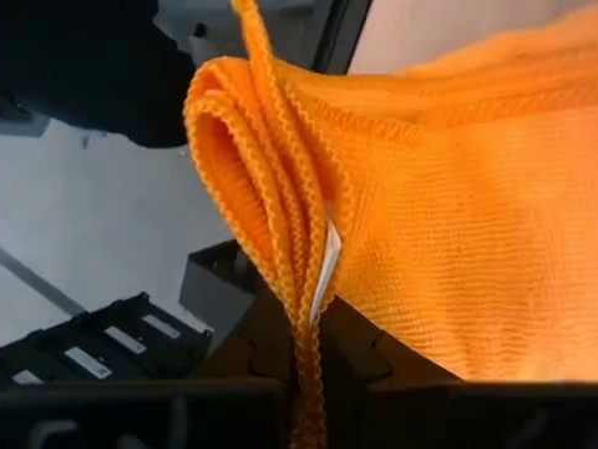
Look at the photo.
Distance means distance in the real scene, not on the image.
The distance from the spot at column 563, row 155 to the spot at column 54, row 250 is 161.0 cm.
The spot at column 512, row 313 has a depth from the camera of 13.4 cm.
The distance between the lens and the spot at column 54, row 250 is 140.6 cm.
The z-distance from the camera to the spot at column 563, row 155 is 13.0 cm.
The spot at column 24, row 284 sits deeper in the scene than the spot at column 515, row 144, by 136.9 cm.
